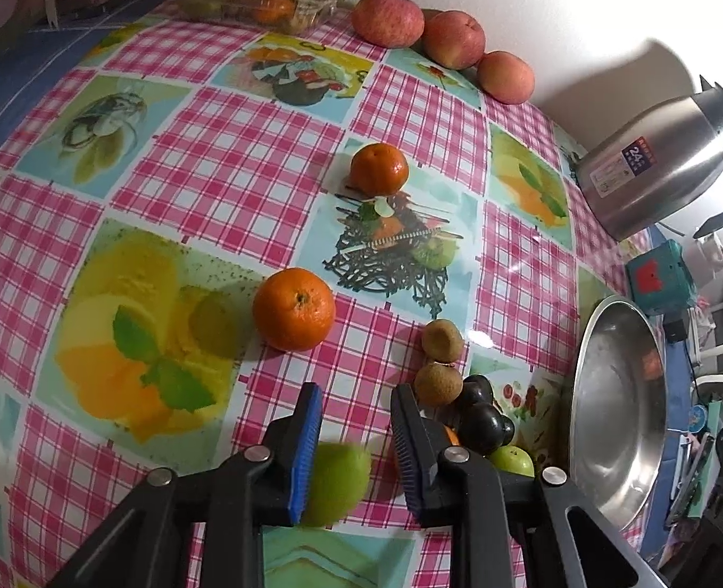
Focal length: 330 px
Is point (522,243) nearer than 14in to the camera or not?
Yes
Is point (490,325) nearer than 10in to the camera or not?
Yes
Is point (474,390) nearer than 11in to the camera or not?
Yes
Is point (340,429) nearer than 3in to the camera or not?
No
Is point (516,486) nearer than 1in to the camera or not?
No
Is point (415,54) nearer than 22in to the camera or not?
Yes
